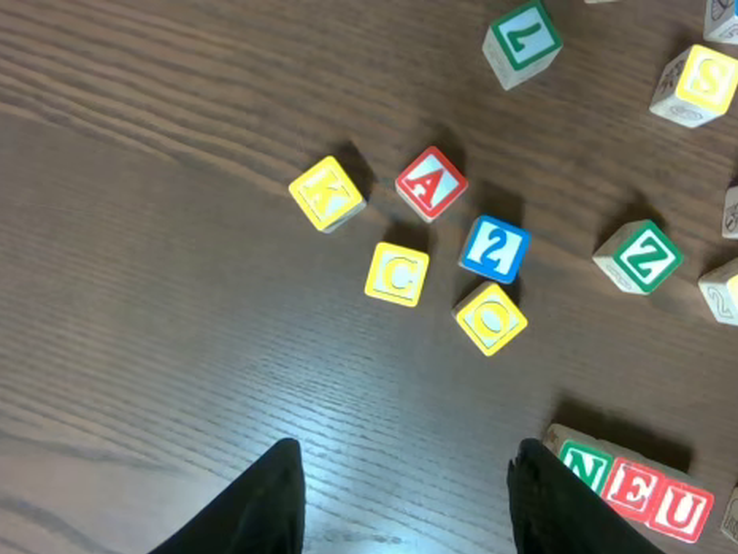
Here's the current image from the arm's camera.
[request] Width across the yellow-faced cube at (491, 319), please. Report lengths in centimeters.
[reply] 2.9 centimeters
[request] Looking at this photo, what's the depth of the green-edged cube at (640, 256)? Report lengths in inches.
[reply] 10.9 inches
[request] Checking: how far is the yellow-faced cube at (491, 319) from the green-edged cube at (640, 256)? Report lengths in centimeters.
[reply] 8.8 centimeters
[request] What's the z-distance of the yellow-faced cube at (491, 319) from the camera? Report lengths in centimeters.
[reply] 28.0 centimeters
